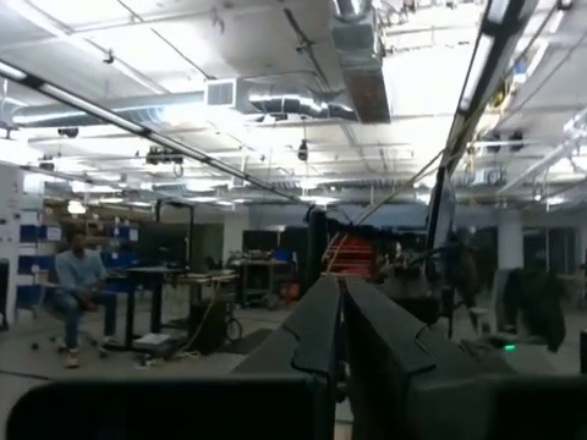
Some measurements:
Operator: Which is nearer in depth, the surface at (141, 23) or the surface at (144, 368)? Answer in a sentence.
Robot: Of the surface at (141, 23) and the surface at (144, 368), the one in front from the camera's view is the surface at (141, 23).
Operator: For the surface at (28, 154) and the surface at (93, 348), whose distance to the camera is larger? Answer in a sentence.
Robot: Checking the surface at (28, 154) against the surface at (93, 348), the farther from the camera turns out to be the surface at (28, 154).
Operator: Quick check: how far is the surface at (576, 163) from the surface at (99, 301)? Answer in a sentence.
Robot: In the real scene, the surface at (576, 163) and the surface at (99, 301) are separated by 6.05 m, point to point.
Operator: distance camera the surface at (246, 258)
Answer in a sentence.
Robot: From where the picture was taken, the surface at (246, 258) is about 5.46 m away.
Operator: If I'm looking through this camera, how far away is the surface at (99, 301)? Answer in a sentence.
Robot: The distance between the lens and the surface at (99, 301) is 4.65 m.
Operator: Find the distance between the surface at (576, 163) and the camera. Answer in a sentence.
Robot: The surface at (576, 163) has a depth from the camera of 4.83 m.
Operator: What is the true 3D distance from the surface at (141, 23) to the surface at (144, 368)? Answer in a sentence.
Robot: The surface at (144, 368) lies at a distance from the surface at (141, 23) of about 3.00 m.
